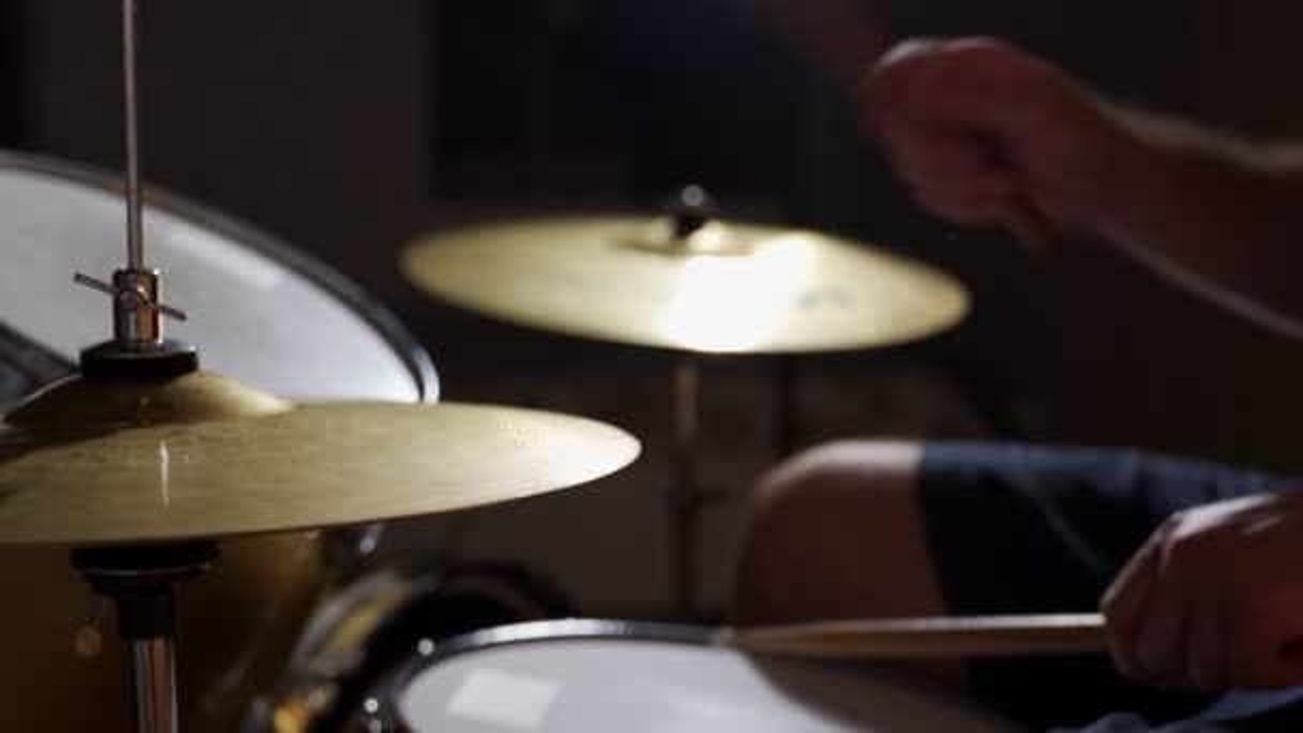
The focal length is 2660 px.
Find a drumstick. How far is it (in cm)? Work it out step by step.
Position in the image: (926, 635)
Opposite edges: (721, 639), (1102, 635)
Size in the image = sqrt((1102 - 721)^2 + (639 - 635)^2) = 381 px
Physical size ≈ 24.0 cm
Distance = focal length * physical size / size in the image = 2660 * 24.0 / 381 = 167.6 cm
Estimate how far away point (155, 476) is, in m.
1.473
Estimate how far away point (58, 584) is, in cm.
163.4
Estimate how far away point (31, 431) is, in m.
1.528
